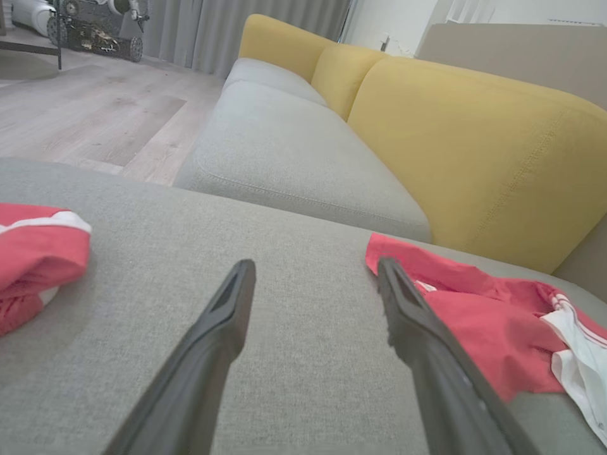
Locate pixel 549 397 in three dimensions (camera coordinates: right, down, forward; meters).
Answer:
(0.232, 0.160, 0.268)

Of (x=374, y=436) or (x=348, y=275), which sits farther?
(x=348, y=275)

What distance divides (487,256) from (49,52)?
8.052 ft

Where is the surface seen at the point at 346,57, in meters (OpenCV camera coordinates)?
(0.248, -0.968, 1.783)

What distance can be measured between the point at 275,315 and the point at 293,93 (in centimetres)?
151.9

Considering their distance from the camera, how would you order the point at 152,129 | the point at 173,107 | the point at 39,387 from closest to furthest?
the point at 39,387 → the point at 152,129 → the point at 173,107

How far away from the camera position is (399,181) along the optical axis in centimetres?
88.3

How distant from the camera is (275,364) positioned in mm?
218

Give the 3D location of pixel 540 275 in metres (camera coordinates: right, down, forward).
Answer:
(0.470, 0.095, 0.582)

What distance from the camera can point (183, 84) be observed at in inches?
100.22

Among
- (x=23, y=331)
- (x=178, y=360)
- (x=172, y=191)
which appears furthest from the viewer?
(x=172, y=191)

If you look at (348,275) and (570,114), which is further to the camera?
(570,114)

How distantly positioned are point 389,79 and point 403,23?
101.1 centimetres

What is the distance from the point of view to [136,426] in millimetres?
54

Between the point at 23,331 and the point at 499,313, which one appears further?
the point at 499,313

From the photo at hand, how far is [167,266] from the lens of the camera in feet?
0.886

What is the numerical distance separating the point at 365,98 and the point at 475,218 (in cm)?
93.7

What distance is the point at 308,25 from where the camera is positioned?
10.483 feet

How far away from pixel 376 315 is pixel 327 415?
11.5 centimetres

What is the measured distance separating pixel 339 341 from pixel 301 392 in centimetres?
5.8

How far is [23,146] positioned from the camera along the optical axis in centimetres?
105.7

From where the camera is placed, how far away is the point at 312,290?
0.296 m

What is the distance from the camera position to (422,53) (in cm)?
165.6
